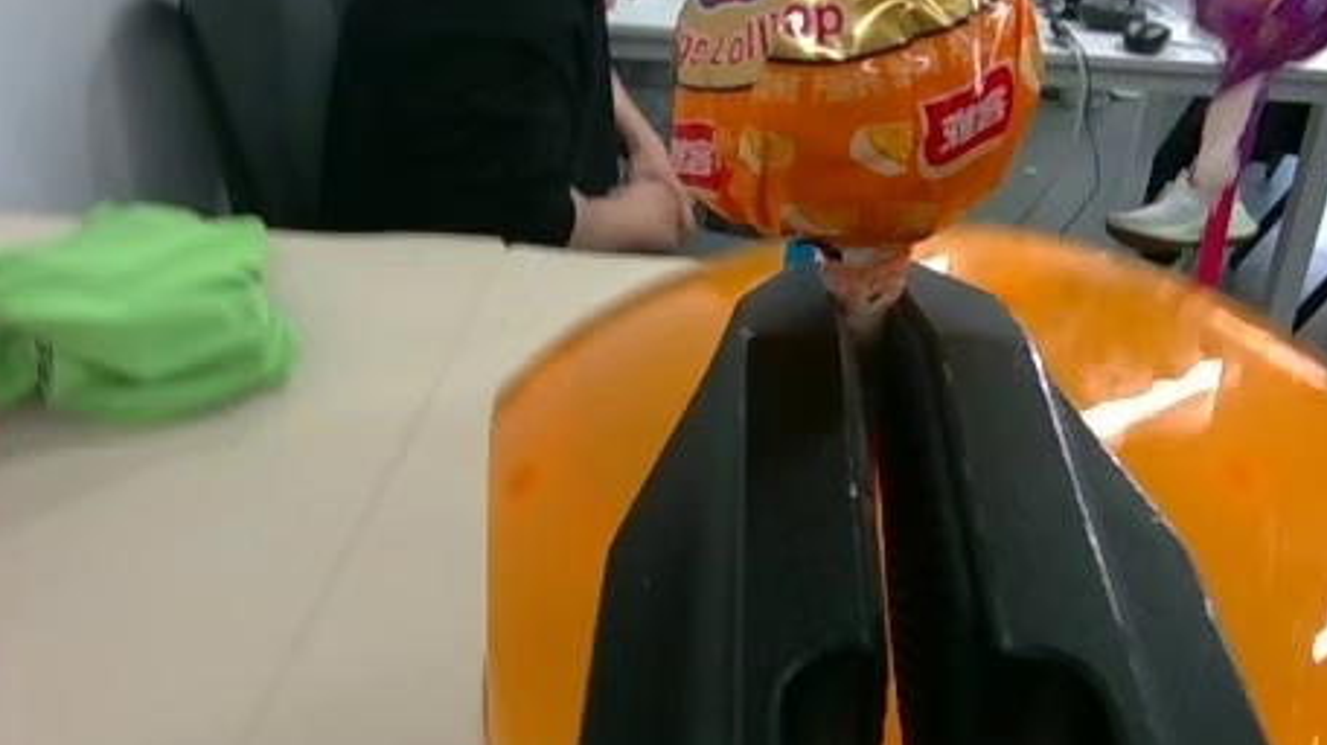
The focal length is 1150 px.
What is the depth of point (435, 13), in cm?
86.6
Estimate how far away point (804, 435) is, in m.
0.072
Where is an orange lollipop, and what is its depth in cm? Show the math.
Pixel: (857, 68)
Opposite edges: (679, 71), (1040, 71)
Apparent size = 1040 − 679 = 361 px
True size ≈ 2.7 cm
Distance from the camera = focal length × true size ÷ apparent size = 1150 × 2.7 ÷ 361 = 8.6 cm
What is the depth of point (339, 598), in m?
0.419
